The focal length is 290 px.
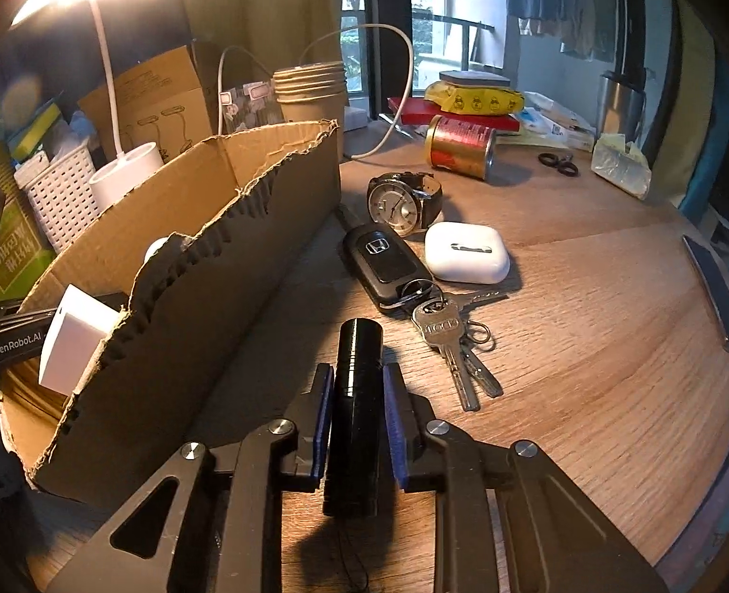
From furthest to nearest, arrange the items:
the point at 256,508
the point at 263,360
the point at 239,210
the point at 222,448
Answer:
the point at 263,360
the point at 239,210
the point at 222,448
the point at 256,508

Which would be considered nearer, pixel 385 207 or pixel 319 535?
pixel 319 535

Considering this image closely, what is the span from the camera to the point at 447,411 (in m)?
0.12

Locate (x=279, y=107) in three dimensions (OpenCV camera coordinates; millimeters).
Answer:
(-87, -198, 250)

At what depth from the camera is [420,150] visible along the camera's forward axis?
12.42 inches

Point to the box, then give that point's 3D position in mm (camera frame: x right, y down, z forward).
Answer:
(246,221), at (-52, -33, 120)

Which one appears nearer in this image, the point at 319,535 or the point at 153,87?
the point at 319,535

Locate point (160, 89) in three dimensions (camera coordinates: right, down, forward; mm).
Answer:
(-216, -221, 194)

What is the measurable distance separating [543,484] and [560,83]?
8.977 ft

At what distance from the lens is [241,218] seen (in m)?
0.12

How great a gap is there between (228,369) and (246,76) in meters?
0.41

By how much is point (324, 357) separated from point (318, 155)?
0.398 feet

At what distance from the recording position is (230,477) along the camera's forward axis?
61mm

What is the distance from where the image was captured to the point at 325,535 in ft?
0.28

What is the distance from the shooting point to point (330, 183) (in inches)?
7.84

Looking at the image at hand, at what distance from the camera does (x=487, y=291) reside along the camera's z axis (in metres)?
0.16

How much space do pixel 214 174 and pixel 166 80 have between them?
14.0 centimetres

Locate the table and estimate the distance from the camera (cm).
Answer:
(598, 364), 12.6 cm

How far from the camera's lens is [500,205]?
9.13 inches
